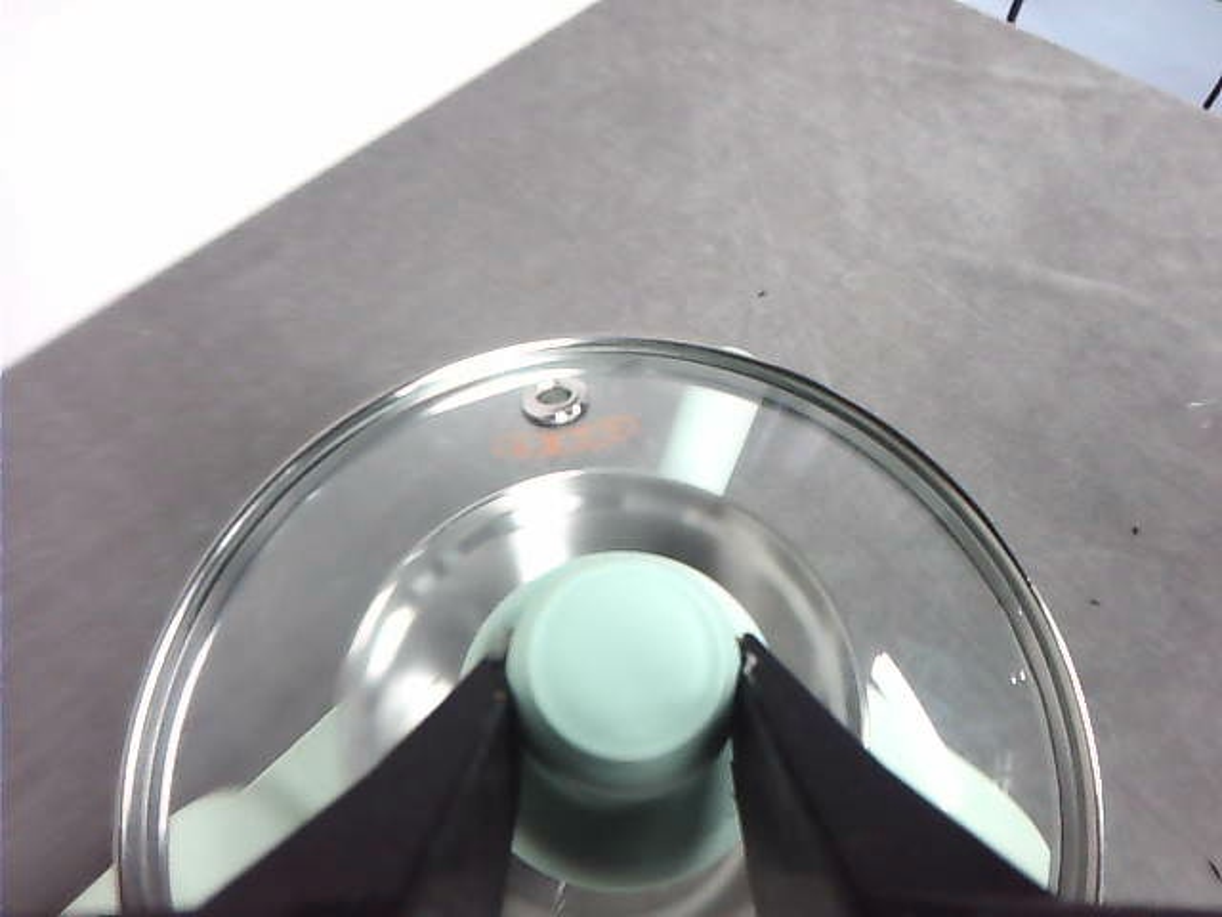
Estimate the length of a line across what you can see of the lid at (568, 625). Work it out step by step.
True size ~ 15.3 cm
Edge pixels: (168, 622), (1054, 630)
Size in the image = sqrt((1054 - 168)**2 + (630 - 622)**2) = 886 px
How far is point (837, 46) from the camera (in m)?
0.679
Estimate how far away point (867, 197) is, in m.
0.587
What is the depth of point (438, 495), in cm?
17.5
